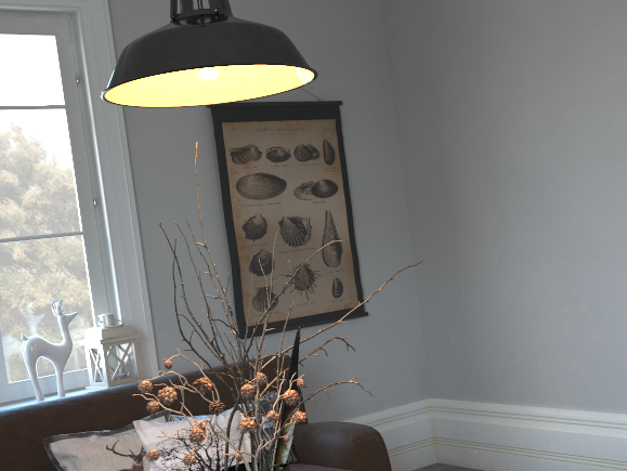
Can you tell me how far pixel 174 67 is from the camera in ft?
6.73

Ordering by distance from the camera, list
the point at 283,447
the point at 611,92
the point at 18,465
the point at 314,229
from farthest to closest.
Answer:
1. the point at 314,229
2. the point at 611,92
3. the point at 18,465
4. the point at 283,447

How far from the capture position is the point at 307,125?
16.2 ft

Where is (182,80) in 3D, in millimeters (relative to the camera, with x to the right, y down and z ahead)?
(-330, -391, 2481)

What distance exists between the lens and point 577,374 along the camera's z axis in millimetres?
4390

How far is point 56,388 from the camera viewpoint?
4.19 metres

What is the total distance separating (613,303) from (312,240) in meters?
1.53

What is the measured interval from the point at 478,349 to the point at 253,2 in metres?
2.09

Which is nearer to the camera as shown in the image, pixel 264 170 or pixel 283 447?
pixel 283 447

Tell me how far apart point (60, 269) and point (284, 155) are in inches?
49.2

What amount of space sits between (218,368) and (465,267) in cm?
159

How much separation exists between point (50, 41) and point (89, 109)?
33 cm

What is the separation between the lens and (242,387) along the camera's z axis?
2241mm

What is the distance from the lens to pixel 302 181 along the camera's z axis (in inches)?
192

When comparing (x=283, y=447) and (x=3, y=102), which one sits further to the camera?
(x=3, y=102)

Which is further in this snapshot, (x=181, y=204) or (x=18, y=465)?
(x=181, y=204)

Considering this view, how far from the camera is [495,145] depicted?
15.4ft

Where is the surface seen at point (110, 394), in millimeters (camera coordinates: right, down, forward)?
(-768, 606, 3673)

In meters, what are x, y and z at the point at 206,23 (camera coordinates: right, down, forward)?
(-0.23, -0.46, 2.11)

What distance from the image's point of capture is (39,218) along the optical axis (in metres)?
4.22

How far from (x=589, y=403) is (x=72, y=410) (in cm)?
231

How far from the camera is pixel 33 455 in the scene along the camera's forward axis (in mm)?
3435

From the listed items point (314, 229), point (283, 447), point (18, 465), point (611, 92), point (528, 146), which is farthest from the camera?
point (314, 229)
